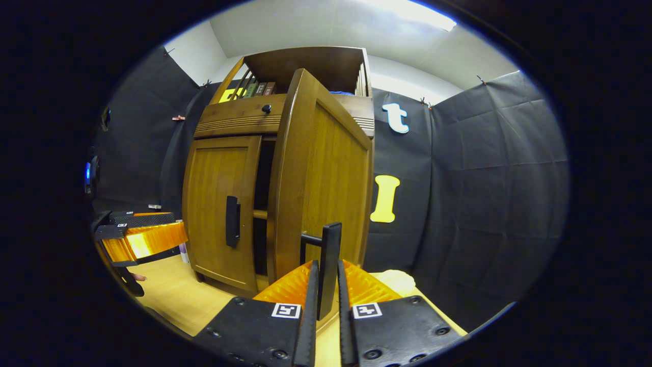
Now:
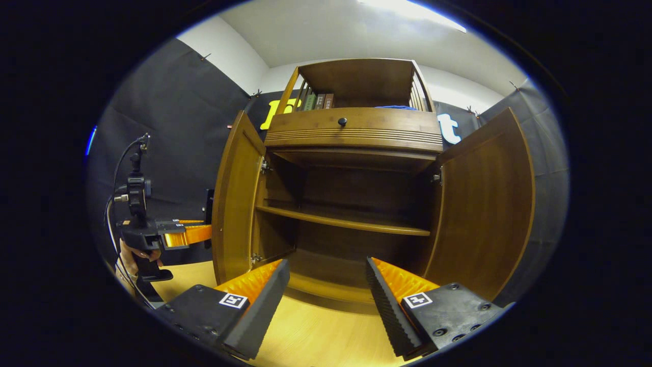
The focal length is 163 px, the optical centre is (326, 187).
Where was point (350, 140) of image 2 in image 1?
[272, 128]
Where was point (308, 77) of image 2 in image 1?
[253, 66]
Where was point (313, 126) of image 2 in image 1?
[239, 114]
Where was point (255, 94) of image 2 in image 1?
[204, 84]
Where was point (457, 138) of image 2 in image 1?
[405, 127]
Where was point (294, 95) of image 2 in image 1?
[235, 84]
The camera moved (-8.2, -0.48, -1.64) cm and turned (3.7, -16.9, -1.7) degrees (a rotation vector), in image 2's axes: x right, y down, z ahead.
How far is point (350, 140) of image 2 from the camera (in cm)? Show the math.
Match in image 1: (272, 128)
Lens distortion: too large to triangulate
Depth ~ 43.1 cm
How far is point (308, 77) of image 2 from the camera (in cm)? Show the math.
Match in image 1: (253, 66)
Lens distortion: too large to triangulate
Depth ~ 73.2 cm
